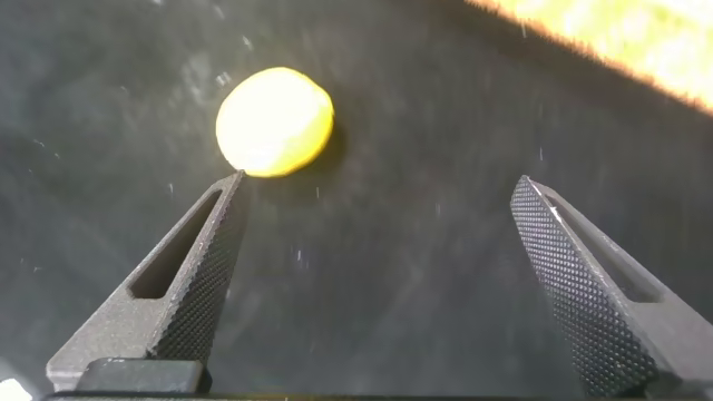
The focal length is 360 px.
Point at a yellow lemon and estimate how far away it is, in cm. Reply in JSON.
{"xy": [275, 115], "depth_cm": 23.5}
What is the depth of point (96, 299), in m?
0.306
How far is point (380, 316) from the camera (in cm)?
25.3
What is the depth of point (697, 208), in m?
0.214
